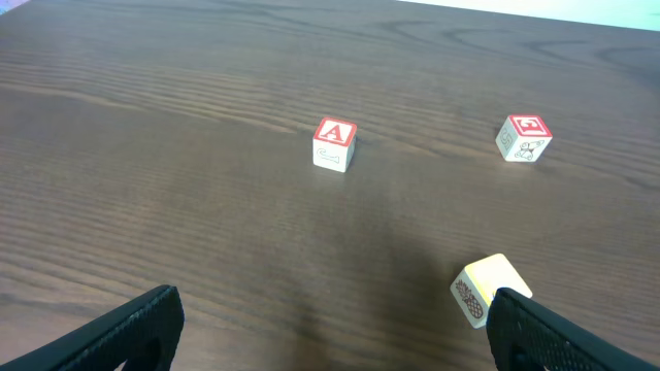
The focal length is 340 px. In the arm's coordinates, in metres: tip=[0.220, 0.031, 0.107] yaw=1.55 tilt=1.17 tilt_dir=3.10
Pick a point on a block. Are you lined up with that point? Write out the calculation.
Block: pixel (489, 274)
Where the gripper would land if lowered straight down: below the image
Gap right in the image ≈ 0.099 m
Gap up in the image ≈ 0.054 m
Image right, in the arm's axes = (cos(yaw), sin(yaw)) = (cos(1.55), sin(1.55)) = (0.021, 1.000)
Image up, in the arm's axes = (-sin(yaw), cos(yaw)) = (-1.000, 0.021)
Move = gap right × image right + gap up × image up = 0.099 × (0.021, 1.000) + 0.054 × (-1.000, 0.021) = (-0.052, 0.100) m
Goal = tip + move = (0.220, 0.031) + (-0.052, 0.100) = (0.168, 0.131) m
Length of the move = √((-0.052)² + 0.100²) = 0.113 m
Lined up (within 0.02 m)? 0.113 ≥ 0.02, so no
